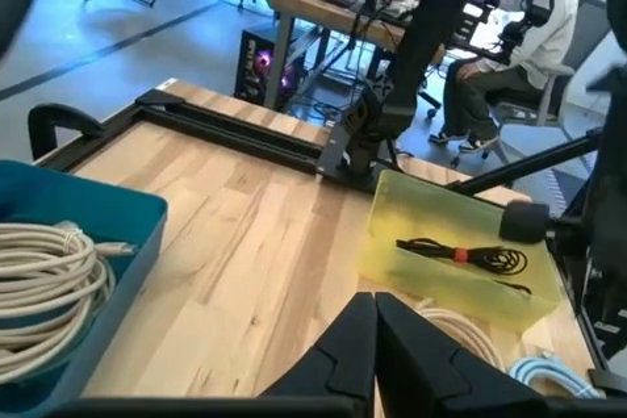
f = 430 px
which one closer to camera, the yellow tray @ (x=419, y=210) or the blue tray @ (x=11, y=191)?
The blue tray
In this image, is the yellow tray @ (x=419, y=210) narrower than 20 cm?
Nope
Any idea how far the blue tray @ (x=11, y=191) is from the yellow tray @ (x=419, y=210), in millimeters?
533 mm
